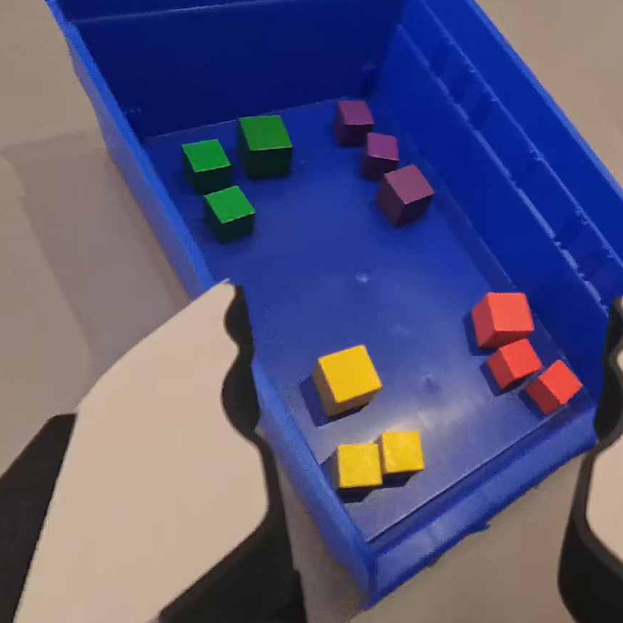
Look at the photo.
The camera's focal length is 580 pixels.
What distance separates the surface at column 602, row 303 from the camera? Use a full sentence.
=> The surface at column 602, row 303 sits 0.306 meters from the camera.
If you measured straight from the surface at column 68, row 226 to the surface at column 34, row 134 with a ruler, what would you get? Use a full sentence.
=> The actual distance between the surface at column 68, row 226 and the surface at column 34, row 134 is close to 0.062 meters.
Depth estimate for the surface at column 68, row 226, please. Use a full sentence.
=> The z-distance from the camera to the surface at column 68, row 226 is 0.341 meters.
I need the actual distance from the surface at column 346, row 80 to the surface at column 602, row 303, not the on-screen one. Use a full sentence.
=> The distance of the surface at column 346, row 80 from the surface at column 602, row 303 is about 0.228 meters.
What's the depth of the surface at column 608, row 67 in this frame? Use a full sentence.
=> Relative to the camera, the surface at column 608, row 67 sits at a depth of 0.496 meters.
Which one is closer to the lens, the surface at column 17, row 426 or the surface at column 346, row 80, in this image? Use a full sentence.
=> In this photo, of the surface at column 17, row 426 and the surface at column 346, row 80, the one closer to the camera is the surface at column 17, row 426.
